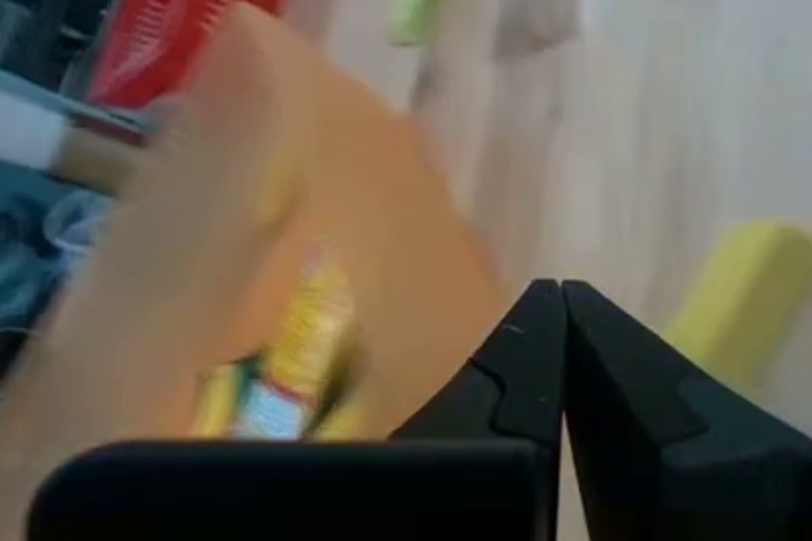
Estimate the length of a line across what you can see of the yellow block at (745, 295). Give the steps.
Real size ≈ 2.1 cm
Endpoints: (704, 269), (790, 323)
Apparent size = √((790 - 704)² + (323 - 269)²) = 102 px
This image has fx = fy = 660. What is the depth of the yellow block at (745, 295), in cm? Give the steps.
Distance from the camera = focal length · real size / apparent size = 660 · 2.1 / 102 = 13.6 cm
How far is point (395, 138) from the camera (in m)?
0.23
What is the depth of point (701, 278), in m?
0.15
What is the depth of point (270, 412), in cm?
21.5
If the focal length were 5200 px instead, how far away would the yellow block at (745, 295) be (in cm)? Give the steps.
Distance from the camera = focal length · real size / apparent size = 5200 · 2.1 / 102 = 107.1 cm
